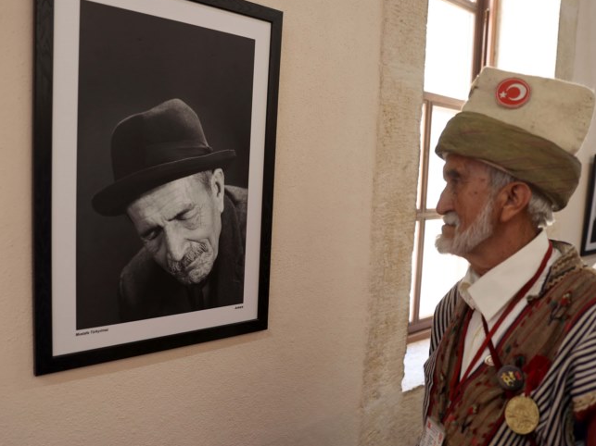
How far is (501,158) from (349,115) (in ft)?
2.91

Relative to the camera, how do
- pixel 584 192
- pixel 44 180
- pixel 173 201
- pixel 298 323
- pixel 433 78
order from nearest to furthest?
pixel 44 180, pixel 173 201, pixel 298 323, pixel 433 78, pixel 584 192

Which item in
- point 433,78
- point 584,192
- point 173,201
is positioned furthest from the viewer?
point 584,192

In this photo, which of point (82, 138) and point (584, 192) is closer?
point (82, 138)

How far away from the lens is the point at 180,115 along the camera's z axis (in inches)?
59.0

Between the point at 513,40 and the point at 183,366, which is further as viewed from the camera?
the point at 513,40

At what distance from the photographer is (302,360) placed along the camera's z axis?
6.52 feet

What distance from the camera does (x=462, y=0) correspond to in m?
3.18

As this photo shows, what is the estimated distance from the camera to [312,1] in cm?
184

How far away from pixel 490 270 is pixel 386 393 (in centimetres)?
128

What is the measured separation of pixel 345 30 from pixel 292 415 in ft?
4.97

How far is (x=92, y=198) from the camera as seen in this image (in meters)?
1.36

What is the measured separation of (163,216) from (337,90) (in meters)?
0.87

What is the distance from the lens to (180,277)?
156 cm

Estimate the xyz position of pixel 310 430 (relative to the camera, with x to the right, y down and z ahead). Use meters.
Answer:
(0.05, 0.85, 2.04)

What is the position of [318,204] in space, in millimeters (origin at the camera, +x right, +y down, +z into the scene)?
(79, -69, 1958)

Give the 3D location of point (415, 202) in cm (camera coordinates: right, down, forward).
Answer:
(54, -10, 233)

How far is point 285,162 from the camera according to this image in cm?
182

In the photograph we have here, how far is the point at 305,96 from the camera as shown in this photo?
1861 mm

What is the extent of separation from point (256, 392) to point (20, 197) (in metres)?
1.04

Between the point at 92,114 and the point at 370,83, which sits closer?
the point at 92,114

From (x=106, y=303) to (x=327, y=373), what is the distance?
1.02 metres

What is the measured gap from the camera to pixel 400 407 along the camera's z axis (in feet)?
7.95
